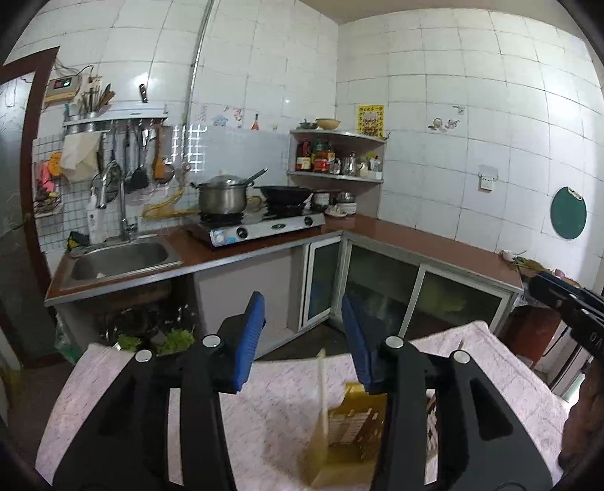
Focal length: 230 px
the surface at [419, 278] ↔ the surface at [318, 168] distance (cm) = 106
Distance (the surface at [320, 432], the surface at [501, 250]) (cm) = 169
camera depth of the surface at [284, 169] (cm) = 174
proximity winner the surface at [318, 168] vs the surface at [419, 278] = surface at [419, 278]
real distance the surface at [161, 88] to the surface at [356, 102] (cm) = 158
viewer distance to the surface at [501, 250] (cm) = 117
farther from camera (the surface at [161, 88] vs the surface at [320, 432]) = surface at [161, 88]
